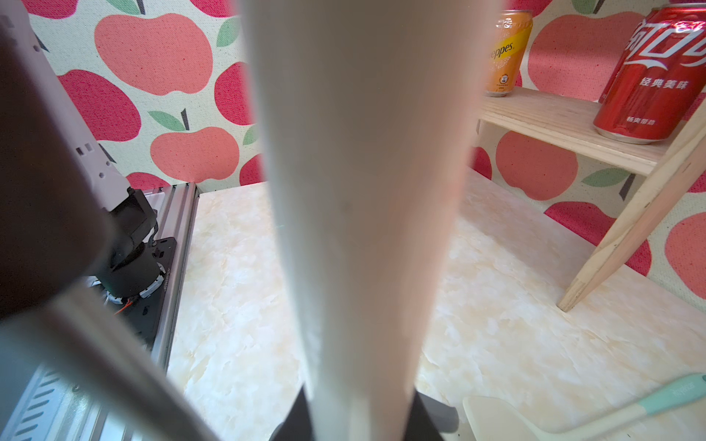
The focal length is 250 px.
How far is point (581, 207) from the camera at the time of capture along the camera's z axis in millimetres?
504

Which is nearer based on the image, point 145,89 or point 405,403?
point 405,403

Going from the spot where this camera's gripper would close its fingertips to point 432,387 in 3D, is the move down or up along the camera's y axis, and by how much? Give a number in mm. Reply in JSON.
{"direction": "down", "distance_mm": 137}

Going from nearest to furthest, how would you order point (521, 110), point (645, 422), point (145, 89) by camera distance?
point (645, 422) < point (521, 110) < point (145, 89)

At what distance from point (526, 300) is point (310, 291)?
16.89 inches

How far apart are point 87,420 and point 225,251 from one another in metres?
0.24

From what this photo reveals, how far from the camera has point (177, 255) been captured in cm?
44.1

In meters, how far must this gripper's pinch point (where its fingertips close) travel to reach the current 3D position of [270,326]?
0.29

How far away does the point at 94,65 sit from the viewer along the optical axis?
0.47 metres

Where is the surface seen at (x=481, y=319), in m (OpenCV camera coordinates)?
(0.180, 0.141, 0.349)

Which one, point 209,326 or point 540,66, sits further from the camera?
point 540,66

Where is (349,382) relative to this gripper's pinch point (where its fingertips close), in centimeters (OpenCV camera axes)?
(-0.2, -0.9, -3.0)

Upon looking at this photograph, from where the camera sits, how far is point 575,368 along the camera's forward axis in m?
0.30

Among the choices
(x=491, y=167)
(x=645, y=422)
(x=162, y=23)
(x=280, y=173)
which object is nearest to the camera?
(x=280, y=173)

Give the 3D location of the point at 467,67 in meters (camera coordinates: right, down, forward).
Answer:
(0.026, -0.031, 0.057)

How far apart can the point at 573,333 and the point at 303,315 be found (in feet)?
1.42

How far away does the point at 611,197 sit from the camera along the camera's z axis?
0.46 m

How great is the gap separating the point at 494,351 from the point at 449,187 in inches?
13.47

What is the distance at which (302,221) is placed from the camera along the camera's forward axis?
5.5 cm

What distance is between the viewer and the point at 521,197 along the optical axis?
61.5 cm

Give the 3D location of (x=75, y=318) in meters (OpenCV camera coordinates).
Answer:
(-0.042, 0.015, 0.037)

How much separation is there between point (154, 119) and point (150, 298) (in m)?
0.38

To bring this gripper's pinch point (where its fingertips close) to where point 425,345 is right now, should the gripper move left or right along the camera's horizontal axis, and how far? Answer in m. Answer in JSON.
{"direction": "right", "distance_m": 0.092}

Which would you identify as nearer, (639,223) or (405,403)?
(405,403)

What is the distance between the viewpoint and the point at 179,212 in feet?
1.78

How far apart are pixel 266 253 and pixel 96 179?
237mm

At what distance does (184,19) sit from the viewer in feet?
1.56
